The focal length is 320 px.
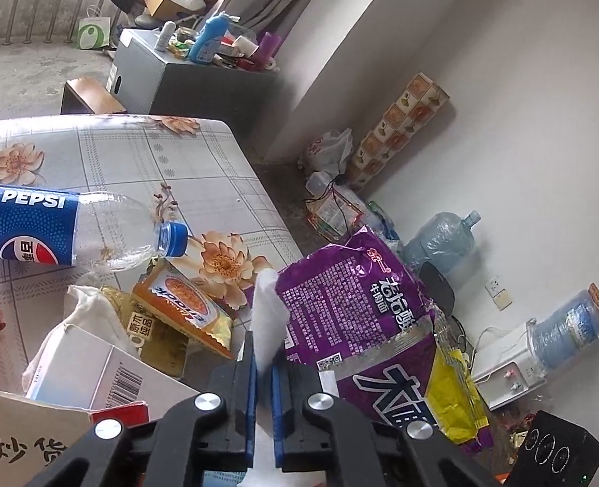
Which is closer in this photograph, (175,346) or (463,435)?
(463,435)

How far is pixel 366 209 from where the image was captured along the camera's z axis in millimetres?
1552

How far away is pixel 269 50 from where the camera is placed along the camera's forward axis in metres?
1.093

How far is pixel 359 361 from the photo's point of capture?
7.54 inches

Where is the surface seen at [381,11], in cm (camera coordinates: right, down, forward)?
(37.1, -97.3, 104.6)

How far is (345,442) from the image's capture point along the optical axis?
0.202 ft

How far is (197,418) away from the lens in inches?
2.62

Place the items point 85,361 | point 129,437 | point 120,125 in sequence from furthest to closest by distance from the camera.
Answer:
point 120,125, point 85,361, point 129,437

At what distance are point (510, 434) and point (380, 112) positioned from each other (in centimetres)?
194.7

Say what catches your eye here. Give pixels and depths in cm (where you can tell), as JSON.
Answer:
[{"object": "white paper tissue", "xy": [267, 314], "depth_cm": 10.2}, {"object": "small orange snack packet", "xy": [186, 309]}, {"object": "blue cap", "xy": [173, 240], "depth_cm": 25.3}, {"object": "grey flowered cloth", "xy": [139, 161], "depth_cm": 34.8}]

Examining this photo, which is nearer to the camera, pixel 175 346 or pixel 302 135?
pixel 175 346

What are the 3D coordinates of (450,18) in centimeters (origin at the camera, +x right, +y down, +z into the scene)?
(85.9, -123.0, 127.0)

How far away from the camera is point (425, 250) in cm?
144.5

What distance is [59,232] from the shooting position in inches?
7.12

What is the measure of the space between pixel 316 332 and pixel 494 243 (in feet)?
5.221

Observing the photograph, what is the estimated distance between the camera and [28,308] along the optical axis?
17.7cm

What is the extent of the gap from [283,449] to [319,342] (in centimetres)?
14.5

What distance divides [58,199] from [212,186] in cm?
22.4
